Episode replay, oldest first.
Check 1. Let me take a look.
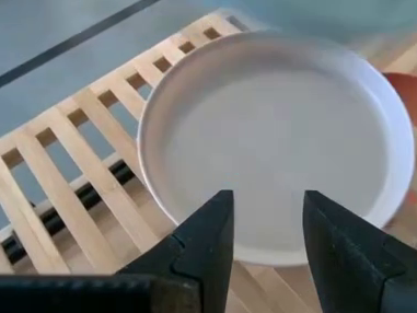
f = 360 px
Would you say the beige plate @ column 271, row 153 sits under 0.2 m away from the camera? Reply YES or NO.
NO
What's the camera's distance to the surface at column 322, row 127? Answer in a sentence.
From where the picture was taken, the surface at column 322, row 127 is about 0.254 m away.
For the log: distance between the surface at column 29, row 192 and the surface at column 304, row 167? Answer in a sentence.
The surface at column 29, row 192 and the surface at column 304, row 167 sit about 0.197 m from each other.
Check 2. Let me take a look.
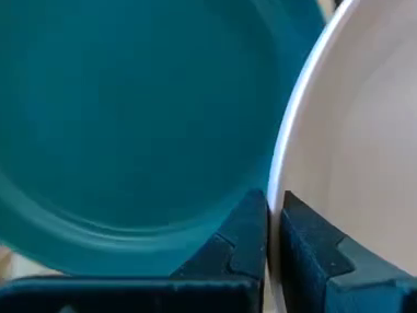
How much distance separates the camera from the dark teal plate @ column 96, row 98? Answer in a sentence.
The range from the camera to the dark teal plate @ column 96, row 98 is 0.190 m.
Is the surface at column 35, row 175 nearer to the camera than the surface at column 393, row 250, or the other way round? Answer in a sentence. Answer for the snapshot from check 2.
Comparing how far the surface at column 393, row 250 and the surface at column 35, row 175 are from the camera, the nearer is the surface at column 393, row 250.
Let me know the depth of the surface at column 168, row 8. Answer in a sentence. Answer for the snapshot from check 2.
The distance between the lens and the surface at column 168, row 8 is 0.192 m.
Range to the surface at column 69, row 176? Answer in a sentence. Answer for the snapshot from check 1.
In camera coordinates, the surface at column 69, row 176 has a depth of 0.263 m.
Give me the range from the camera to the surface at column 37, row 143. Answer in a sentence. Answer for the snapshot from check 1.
The distance from the camera to the surface at column 37, row 143 is 0.274 m.
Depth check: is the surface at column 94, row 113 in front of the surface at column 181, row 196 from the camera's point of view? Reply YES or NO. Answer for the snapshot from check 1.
NO
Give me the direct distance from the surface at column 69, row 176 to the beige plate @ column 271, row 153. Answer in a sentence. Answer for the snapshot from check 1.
From the surface at column 69, row 176 to the beige plate @ column 271, row 153 it is 0.145 m.
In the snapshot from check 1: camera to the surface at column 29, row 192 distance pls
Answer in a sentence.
From where the picture was taken, the surface at column 29, row 192 is about 0.267 m away.
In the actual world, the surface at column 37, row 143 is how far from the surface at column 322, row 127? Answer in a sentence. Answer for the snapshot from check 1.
The 3D distance between the surface at column 37, row 143 and the surface at column 322, row 127 comes to 0.211 m.
